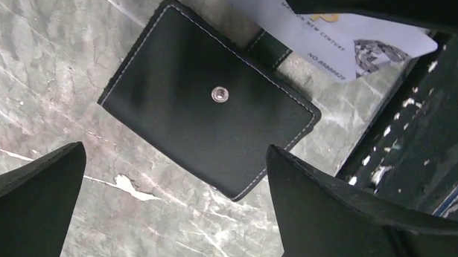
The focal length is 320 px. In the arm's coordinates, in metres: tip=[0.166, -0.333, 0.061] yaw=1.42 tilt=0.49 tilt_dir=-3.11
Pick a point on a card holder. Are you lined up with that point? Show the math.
Card holder: at (208, 99)
Spot straight below the gripper: (183, 119)
Gap right in the image ≈ 0.013 m
Gap up in the image ≈ 0.013 m
Image right, in the arm's axes = (cos(yaw), sin(yaw)) = (cos(1.42), sin(1.42)) = (0.150, 0.989)
Image up, in the arm's axes = (-sin(yaw), cos(yaw)) = (-0.989, 0.150)
Move = gap right × image right + gap up × image up = 0.013 × (0.150, 0.989) + 0.013 × (-0.989, 0.150) = (-0.011, 0.015) m
Goal = tip + move = (0.166, -0.333) + (-0.011, 0.015) = (0.155, -0.318) m
Distance to move = √((-0.011)² + 0.015²) = 0.019 m
Lined up (within 0.02 m)? 0.019 < 0.02, so yes
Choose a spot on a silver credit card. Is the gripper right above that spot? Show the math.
Silver credit card: at (327, 40)
Spot straight below the gripper: (183, 119)
Gap right in the image ≈ 0.070 m
Gap up in the image ≈ 0.048 m
Image right, in the arm's axes = (cos(yaw), sin(yaw)) = (cos(1.42), sin(1.42)) = (0.150, 0.989)
Image up, in the arm's axes = (-sin(yaw), cos(yaw)) = (-0.989, 0.150)
Move = gap right × image right + gap up × image up = 0.070 × (0.150, 0.989) + 0.048 × (-0.989, 0.150) = (-0.037, 0.076) m
Goal = tip + move = (0.166, -0.333) + (-0.037, 0.076) = (0.129, -0.257) m
Distance to move = √((-0.037)² + 0.076²) = 0.085 m
Lined up (within 0.02 m)? 0.085 ≥ 0.02, so no
